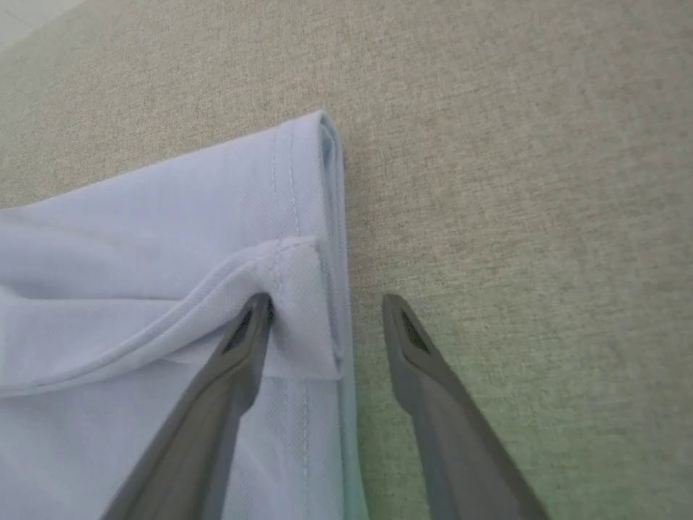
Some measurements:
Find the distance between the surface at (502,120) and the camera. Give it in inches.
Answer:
4.7
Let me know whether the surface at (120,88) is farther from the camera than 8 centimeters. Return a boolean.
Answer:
True
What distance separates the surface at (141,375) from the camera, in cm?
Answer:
13.2
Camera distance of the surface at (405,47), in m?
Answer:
0.140
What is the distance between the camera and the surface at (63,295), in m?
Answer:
0.146
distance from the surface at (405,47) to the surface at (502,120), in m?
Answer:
0.052
